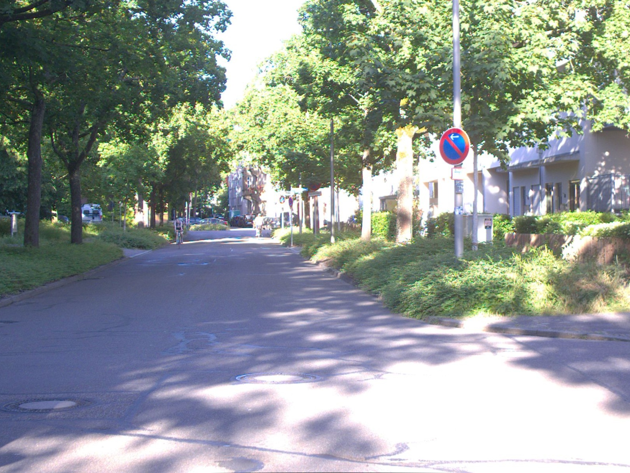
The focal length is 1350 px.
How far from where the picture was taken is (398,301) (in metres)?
22.6

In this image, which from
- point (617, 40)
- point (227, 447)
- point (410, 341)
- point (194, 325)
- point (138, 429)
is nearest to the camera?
point (227, 447)

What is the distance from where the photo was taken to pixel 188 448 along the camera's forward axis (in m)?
8.68

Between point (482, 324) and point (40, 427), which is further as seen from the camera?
point (482, 324)

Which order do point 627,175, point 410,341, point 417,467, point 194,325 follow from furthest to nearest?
point 627,175, point 194,325, point 410,341, point 417,467

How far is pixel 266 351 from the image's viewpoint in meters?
14.3

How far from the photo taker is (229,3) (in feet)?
124

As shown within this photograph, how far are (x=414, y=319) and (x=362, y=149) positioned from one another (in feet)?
105

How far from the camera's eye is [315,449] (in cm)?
869

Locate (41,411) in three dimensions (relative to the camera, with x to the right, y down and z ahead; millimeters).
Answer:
(-2058, 1306, 10151)

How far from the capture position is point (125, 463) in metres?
8.20

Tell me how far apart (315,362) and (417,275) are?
9470 mm

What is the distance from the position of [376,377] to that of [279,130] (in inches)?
2319

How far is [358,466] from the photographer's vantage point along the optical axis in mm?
8049

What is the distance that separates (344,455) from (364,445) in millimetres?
325

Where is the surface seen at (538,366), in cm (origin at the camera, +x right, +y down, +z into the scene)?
(210, 121, 1267)

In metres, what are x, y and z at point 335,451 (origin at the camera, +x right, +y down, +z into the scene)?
(0.13, 1.36, 8.60)

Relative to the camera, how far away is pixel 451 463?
8.18 metres

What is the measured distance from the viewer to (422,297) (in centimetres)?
2096

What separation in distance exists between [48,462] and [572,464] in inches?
124

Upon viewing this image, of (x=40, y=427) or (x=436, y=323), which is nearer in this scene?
(x=40, y=427)

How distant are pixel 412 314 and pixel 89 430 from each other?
435 inches

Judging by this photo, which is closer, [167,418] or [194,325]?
[167,418]
